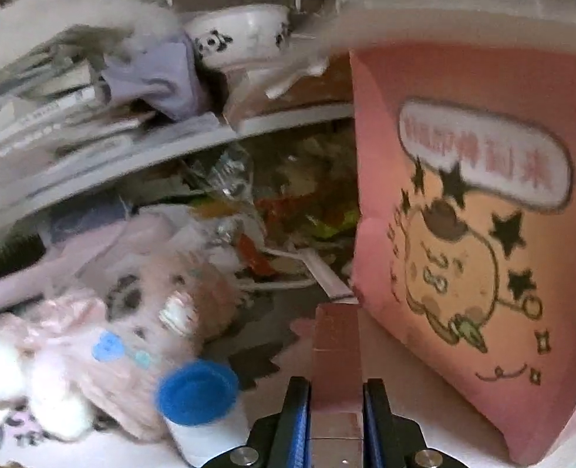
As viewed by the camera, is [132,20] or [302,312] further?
[132,20]

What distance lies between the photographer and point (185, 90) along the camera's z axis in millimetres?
339

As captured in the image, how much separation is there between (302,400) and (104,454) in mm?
94

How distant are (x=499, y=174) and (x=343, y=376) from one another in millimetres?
83

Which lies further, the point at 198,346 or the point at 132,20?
the point at 132,20

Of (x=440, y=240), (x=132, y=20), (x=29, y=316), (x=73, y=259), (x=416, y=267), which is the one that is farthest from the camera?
(x=132, y=20)

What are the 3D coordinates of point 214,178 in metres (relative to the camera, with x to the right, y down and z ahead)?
(-0.068, -0.052, 0.324)

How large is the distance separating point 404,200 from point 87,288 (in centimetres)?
21.0

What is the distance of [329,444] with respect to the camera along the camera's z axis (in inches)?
3.61

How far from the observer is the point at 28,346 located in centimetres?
14.4

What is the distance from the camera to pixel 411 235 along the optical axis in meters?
0.15

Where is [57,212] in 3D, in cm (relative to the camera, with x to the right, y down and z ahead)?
(-22.2, -3.0, 29.9)

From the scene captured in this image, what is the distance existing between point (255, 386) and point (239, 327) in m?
0.05

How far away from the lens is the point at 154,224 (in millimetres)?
277

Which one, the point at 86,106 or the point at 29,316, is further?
the point at 86,106

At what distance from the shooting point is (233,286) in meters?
0.20

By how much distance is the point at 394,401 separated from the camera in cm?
13.9

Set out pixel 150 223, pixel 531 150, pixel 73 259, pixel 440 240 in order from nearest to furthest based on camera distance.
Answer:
pixel 531 150 < pixel 440 240 < pixel 73 259 < pixel 150 223

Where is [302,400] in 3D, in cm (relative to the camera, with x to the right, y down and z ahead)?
(0.4, 5.0, 10.1)

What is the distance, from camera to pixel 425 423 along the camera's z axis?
12.6cm

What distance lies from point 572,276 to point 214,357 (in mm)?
160

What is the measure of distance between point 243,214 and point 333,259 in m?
0.10

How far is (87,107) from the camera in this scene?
0.29 m
